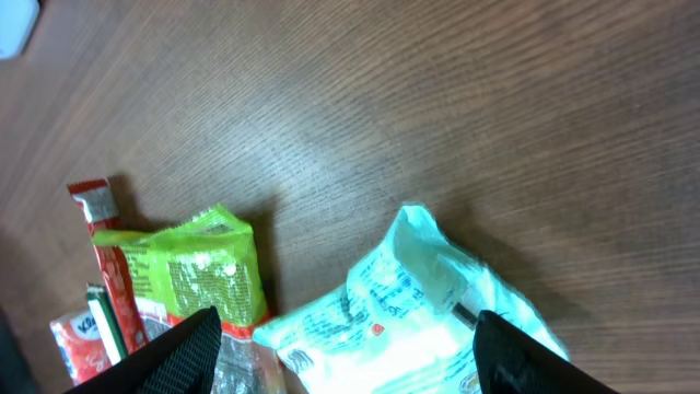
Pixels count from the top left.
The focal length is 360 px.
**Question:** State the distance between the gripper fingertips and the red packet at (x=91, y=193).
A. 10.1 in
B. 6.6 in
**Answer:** A.

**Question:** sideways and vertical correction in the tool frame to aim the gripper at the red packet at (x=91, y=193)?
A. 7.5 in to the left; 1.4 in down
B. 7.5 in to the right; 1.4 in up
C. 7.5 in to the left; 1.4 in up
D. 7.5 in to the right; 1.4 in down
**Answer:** A.

